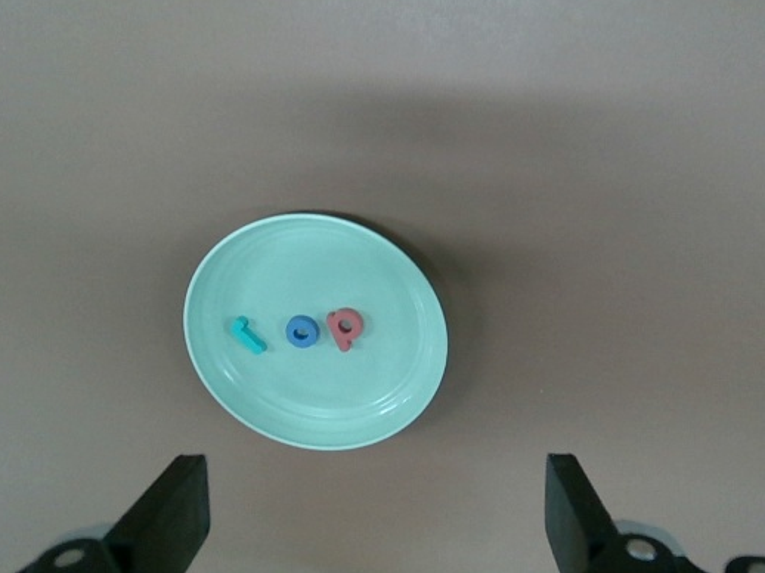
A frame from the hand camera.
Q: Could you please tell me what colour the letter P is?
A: The letter P is a pinkish red.
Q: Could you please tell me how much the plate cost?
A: I'm sorry, but the photo doesn't show what the plate cost.
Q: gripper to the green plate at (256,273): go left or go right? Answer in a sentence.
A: The green plate at (256,273) is positioned to the gripper's left.
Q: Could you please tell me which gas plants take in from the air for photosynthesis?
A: Carbon dioxide
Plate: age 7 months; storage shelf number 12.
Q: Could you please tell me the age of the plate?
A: 7 months
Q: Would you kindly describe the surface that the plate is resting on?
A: The plate is resting on a plain, smooth, greyish-beige surface.
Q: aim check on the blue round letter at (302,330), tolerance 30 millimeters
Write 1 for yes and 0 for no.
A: 0
